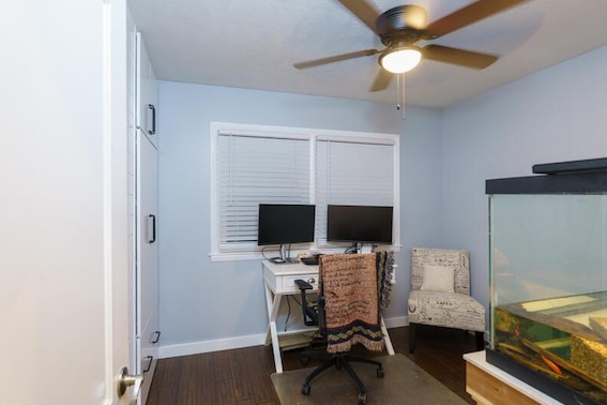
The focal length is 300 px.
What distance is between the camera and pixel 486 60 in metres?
1.81

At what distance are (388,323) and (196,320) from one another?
6.64ft

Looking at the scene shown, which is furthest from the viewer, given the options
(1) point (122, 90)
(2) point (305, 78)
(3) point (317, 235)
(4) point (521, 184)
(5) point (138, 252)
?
(3) point (317, 235)

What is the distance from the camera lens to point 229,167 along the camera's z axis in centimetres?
285

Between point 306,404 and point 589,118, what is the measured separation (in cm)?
289

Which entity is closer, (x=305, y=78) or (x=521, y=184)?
(x=521, y=184)

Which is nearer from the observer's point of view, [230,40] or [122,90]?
[122,90]

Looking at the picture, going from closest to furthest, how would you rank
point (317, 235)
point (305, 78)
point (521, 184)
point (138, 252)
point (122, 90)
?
1. point (122, 90)
2. point (521, 184)
3. point (138, 252)
4. point (305, 78)
5. point (317, 235)

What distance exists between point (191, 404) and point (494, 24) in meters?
3.16

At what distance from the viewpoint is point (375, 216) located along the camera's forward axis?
3.03m

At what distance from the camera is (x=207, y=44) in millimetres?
2080

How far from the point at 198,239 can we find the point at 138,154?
114cm

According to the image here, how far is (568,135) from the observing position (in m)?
2.40

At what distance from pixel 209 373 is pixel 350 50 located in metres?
2.74

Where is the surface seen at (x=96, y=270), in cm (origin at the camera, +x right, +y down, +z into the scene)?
(-46, 15, 66)

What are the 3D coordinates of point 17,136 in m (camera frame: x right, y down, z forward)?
(-0.40, -0.09, 0.41)

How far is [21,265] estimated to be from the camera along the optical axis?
42 cm

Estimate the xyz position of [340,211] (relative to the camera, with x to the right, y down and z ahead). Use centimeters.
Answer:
(37, 9, 303)

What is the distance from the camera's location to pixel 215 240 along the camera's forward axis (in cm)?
281

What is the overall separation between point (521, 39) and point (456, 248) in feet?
6.90

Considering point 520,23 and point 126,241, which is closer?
point 126,241

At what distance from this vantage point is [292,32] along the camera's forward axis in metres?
1.94

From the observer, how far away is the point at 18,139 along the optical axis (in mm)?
412
